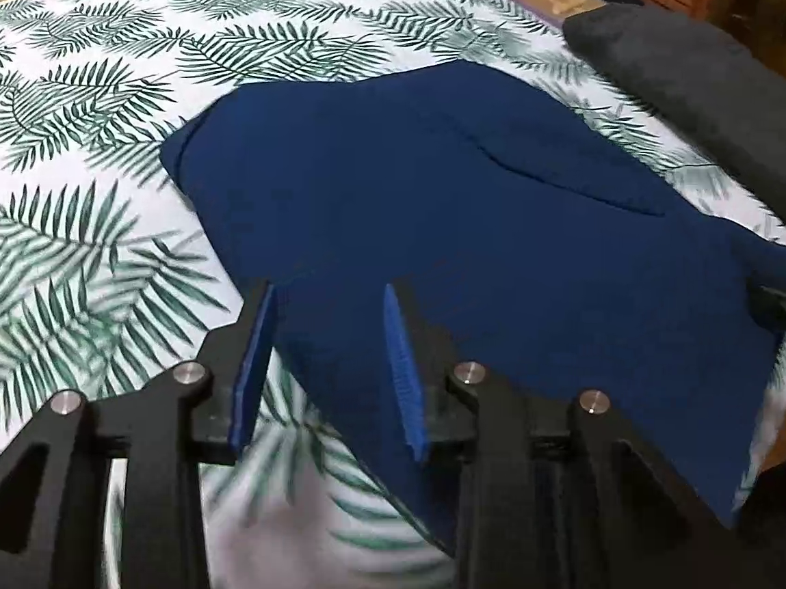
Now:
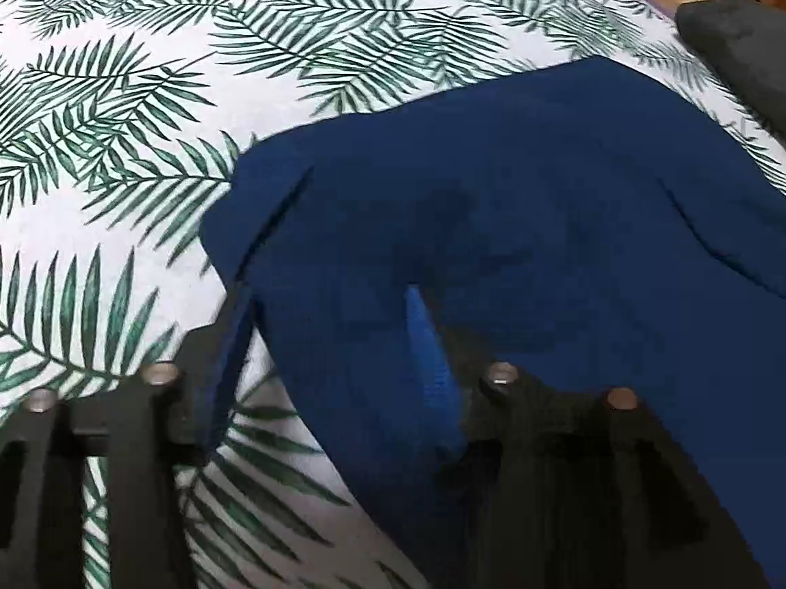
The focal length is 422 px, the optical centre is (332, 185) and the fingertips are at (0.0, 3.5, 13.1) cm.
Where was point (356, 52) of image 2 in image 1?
[276, 69]
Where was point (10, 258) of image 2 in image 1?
[33, 190]
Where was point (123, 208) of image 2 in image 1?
[113, 159]
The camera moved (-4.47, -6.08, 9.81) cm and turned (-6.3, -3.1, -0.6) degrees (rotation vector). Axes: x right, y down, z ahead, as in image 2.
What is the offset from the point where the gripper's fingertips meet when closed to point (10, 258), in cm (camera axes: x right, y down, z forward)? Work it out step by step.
Match in image 1: (33, 190)
Lens distortion: too large to triangulate
Depth ≈ 15.5 cm
Right of the camera ≈ -15.3 cm
Down from the camera ≈ 3.5 cm
Offset = (right, down, depth) − fingertips = (-15.3, 3.5, 15.5) − (0.0, 3.5, 13.1) = (-15.3, 0.0, 2.4) cm
Between the fingers? no
